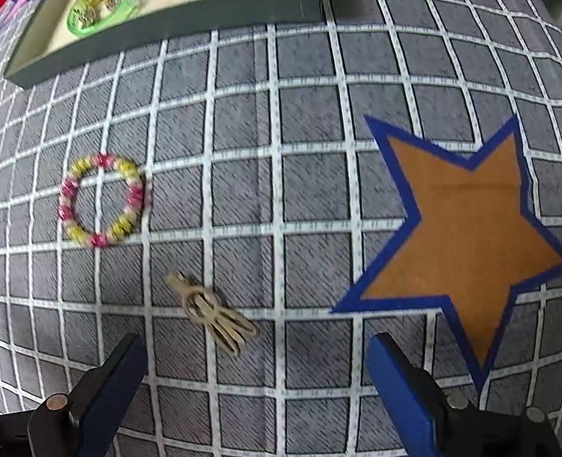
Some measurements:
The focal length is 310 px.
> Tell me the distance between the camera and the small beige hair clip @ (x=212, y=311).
roughly 15.7 centimeters
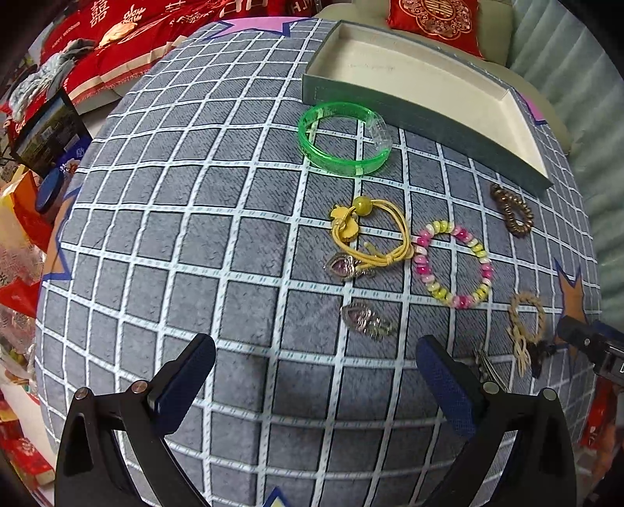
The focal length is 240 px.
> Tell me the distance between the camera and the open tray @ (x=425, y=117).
roughly 16.4 centimeters
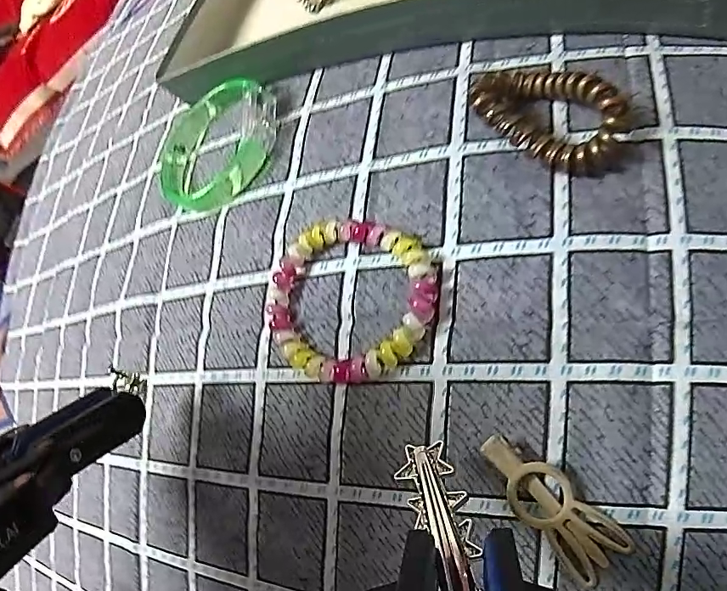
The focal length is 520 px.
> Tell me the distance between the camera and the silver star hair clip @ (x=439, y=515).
roughly 12.1 centimeters
